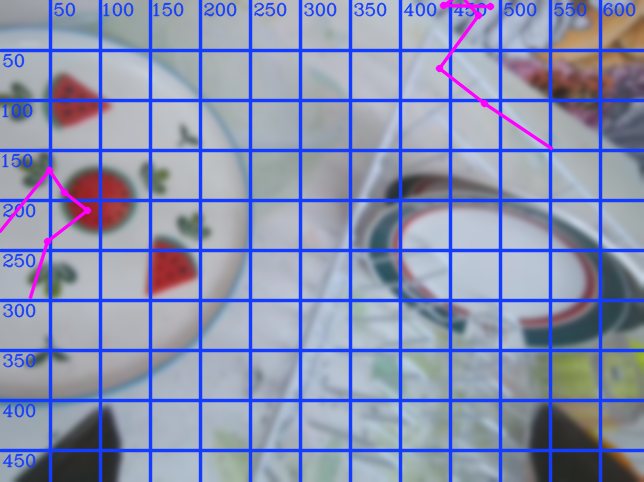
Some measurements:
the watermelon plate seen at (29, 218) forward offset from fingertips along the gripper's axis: 14.3 cm
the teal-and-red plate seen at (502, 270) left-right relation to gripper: right
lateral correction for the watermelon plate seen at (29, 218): left by 16.2 cm
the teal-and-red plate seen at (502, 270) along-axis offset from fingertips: 19.2 cm
